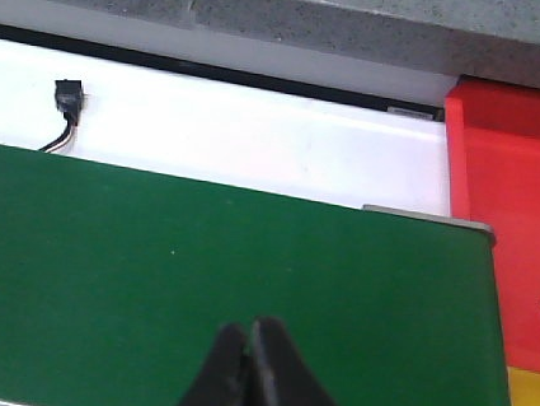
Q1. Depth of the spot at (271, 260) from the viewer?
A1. Approximately 0.340 metres.

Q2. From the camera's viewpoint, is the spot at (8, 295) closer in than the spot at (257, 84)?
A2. Yes

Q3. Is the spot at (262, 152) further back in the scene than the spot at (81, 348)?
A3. Yes

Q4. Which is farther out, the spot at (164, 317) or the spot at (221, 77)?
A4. The spot at (221, 77) is the more distant one.

